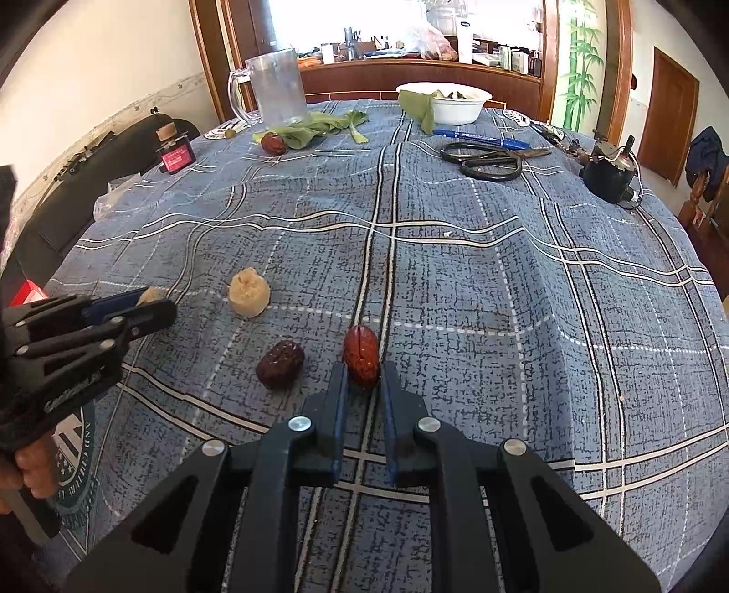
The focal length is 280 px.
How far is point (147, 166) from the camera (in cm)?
85.9
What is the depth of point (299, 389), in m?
0.13
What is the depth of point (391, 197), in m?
0.21
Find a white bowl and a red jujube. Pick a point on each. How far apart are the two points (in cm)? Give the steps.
White bowl: at (456, 103), depth ≈ 30.1 cm
Red jujube: at (361, 356), depth ≈ 12.0 cm
Offset in the image plane ≈ 32.6 cm
Depth offset = 30.1 - 12.0 = 18.1 cm
Distance = √(offset in the image plane² + depth offset²) = √(32.6² + 18.1²) = 37.3 cm
